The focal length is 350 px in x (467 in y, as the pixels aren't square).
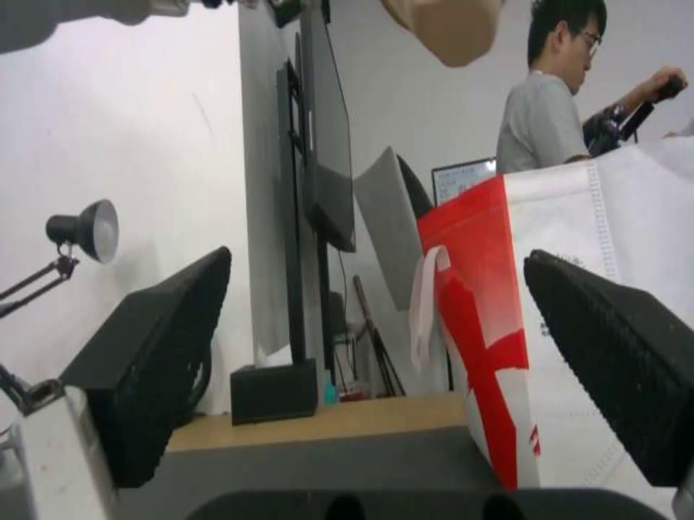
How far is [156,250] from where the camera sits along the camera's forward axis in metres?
1.02

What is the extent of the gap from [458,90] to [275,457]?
296.7 centimetres

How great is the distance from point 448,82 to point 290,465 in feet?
9.86

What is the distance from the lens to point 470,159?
2.95 m

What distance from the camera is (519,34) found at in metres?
2.93

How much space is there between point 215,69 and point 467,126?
2.42 metres

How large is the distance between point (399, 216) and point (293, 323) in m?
0.95

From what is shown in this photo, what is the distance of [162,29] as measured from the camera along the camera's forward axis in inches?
41.77

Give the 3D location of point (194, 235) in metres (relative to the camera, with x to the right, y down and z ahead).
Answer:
(-0.473, -0.062, 1.011)

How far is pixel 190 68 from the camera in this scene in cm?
104.6

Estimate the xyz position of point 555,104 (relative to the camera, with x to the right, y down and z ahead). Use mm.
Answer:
(598, -355, 1018)

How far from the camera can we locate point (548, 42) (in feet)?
3.89

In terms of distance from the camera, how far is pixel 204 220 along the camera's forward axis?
1011 mm

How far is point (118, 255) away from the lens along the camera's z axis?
102.4 centimetres

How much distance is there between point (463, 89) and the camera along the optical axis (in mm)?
2992

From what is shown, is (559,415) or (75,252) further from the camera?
(75,252)

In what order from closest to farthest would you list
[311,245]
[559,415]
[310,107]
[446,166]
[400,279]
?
[559,415] → [310,107] → [311,245] → [400,279] → [446,166]

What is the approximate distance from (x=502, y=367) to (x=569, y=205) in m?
0.12

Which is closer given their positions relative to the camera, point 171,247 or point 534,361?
point 534,361

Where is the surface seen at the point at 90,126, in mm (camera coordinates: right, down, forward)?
(-835, -324, 1059)

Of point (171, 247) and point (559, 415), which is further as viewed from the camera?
point (171, 247)

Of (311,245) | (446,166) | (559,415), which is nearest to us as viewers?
(559,415)

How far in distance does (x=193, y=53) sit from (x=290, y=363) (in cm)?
77.4
